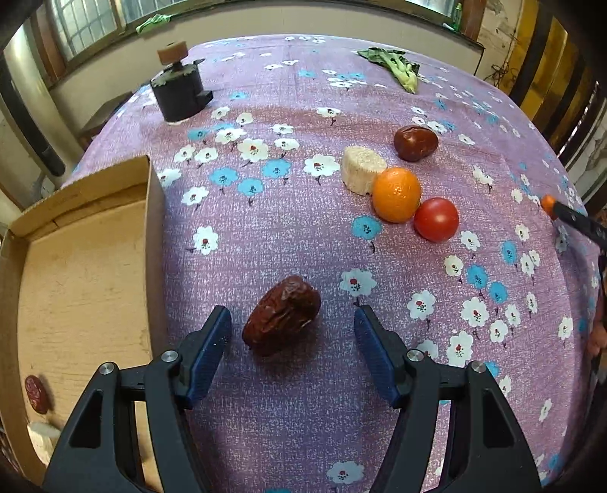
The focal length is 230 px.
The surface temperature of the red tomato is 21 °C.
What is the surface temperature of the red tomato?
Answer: The surface temperature of the red tomato is 21 °C.
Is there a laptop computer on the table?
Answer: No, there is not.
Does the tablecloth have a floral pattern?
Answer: Yes, it does.
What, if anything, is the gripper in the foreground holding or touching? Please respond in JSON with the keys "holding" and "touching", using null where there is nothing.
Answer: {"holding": null, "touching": null}
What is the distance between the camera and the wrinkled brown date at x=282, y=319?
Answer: About 10.3 cm
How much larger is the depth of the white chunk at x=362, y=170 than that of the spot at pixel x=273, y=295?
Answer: About 3.4 cm
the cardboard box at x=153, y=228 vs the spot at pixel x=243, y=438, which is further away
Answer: The cardboard box at x=153, y=228
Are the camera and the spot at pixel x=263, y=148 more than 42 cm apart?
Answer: No
